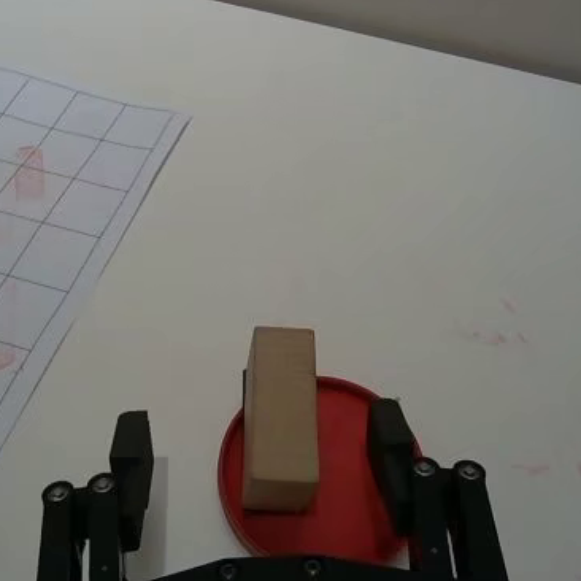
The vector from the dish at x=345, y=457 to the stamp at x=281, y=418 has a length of 4 cm.
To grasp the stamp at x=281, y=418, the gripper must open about 2 cm.
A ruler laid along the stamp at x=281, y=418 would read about 5 cm.
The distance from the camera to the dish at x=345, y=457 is 20 cm.
